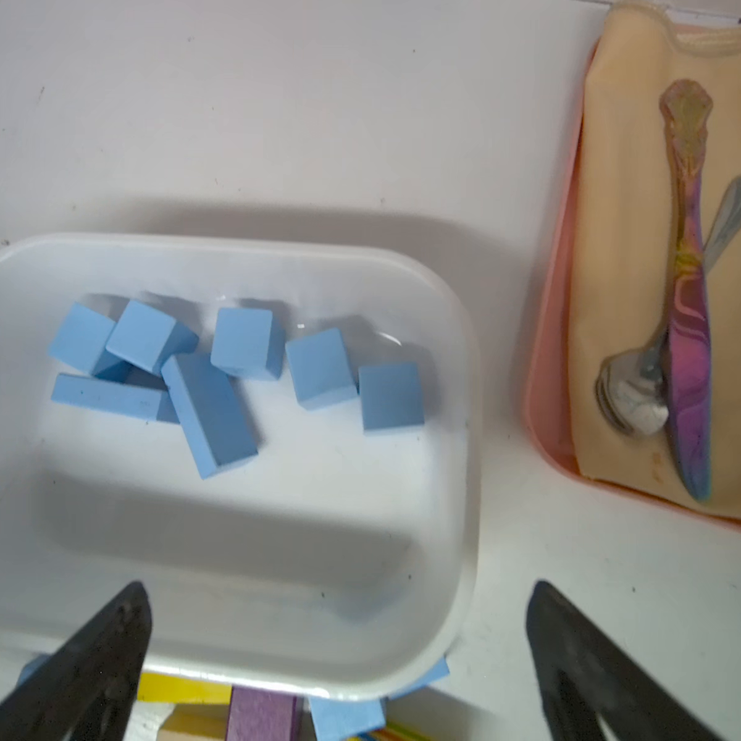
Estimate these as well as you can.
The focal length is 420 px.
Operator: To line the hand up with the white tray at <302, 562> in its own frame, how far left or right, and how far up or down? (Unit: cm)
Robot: left 2.0 and down 9.4
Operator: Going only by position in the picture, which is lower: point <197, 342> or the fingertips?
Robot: the fingertips
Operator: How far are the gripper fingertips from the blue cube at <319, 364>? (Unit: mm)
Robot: 126
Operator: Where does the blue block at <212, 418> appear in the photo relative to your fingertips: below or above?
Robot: above
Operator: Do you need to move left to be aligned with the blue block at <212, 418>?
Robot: yes
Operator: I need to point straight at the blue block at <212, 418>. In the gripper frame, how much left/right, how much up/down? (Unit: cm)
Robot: left 6.6 and down 2.9
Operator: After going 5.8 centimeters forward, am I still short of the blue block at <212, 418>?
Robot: yes
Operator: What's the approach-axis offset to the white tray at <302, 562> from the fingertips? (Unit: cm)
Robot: 8.9
